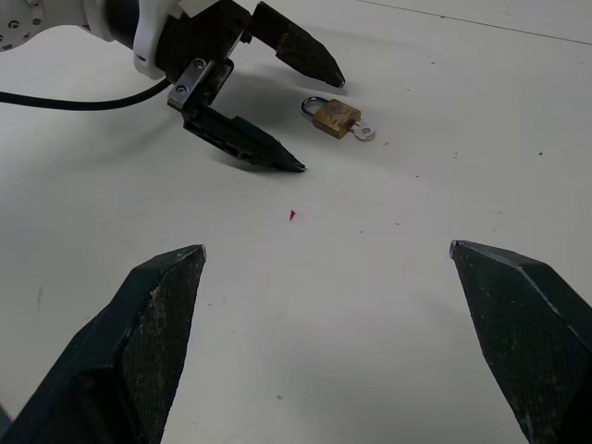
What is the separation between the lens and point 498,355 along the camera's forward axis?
0.261ft

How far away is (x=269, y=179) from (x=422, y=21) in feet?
0.641

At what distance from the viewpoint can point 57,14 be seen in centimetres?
20.8

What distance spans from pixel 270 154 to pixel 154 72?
8.6 centimetres

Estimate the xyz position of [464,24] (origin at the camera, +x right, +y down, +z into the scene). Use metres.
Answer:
(0.137, -0.157, 0.288)

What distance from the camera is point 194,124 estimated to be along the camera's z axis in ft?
0.722

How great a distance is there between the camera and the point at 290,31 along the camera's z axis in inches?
9.73

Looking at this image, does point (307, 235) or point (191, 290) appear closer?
point (191, 290)

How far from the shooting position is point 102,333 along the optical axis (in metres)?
0.061

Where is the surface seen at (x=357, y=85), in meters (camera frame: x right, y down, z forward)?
(0.047, -0.099, 0.263)

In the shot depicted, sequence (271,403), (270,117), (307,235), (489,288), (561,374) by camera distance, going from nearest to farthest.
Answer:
(561,374) < (489,288) < (271,403) < (307,235) < (270,117)

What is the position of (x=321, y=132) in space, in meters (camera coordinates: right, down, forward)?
(0.019, -0.060, 0.245)

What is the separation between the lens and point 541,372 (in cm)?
6.6

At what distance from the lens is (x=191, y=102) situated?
0.211m

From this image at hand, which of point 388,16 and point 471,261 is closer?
point 471,261

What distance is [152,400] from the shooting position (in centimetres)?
6.7

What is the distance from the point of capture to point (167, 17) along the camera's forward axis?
197 millimetres

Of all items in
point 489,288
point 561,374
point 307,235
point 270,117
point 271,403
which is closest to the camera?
point 561,374

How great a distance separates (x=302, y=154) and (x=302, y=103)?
0.157ft

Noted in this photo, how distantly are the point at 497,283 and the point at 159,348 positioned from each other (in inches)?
2.87

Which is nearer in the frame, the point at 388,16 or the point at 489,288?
the point at 489,288

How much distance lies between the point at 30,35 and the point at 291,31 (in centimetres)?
15.7
